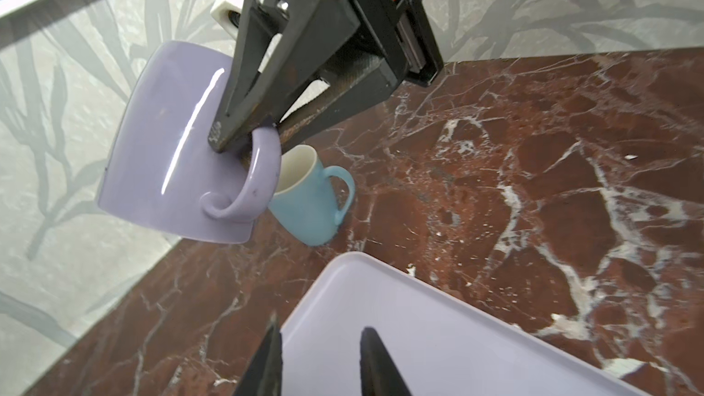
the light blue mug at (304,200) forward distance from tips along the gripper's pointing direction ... 0.232 meters.
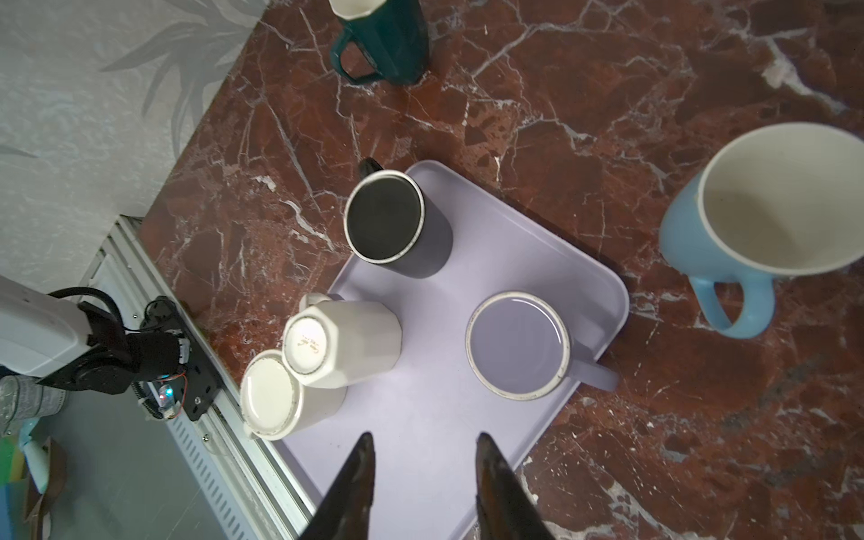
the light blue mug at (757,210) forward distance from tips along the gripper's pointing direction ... 0.165 meters.
